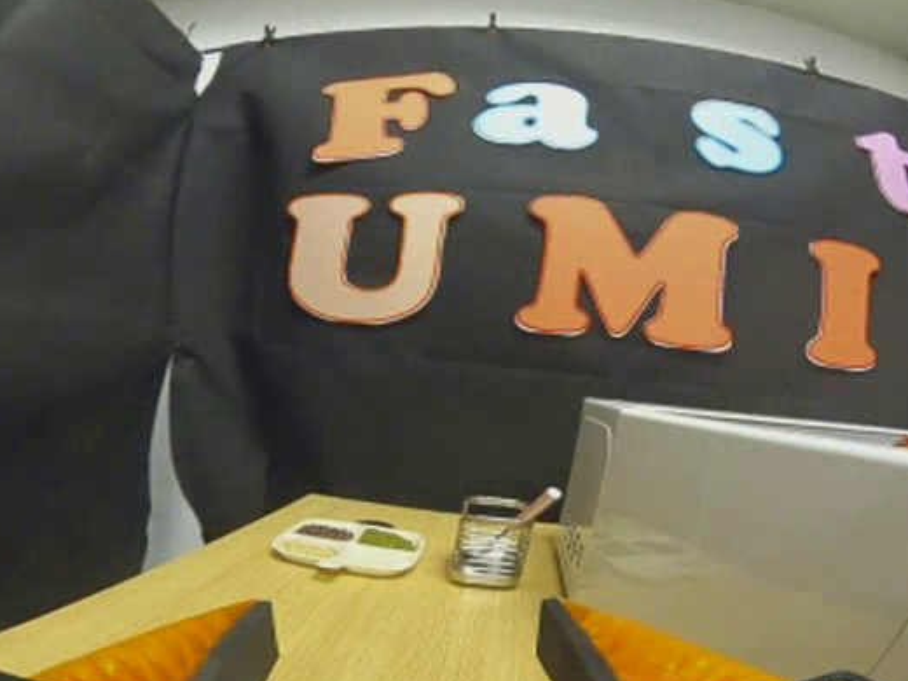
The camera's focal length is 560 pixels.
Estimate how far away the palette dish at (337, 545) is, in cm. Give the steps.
Physical size ≈ 17.1 cm
Edge pixels: (275, 538), (419, 555)
Size in pixels = sqrt((419 - 275)^2 + (555 - 538)^2) = 145 px
Distance from the camera = focal length * physical size / size in pixels = 560 * 17.1 / 145 = 66.0 cm
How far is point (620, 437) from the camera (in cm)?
42.7
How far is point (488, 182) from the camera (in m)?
0.911
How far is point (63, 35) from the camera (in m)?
0.648
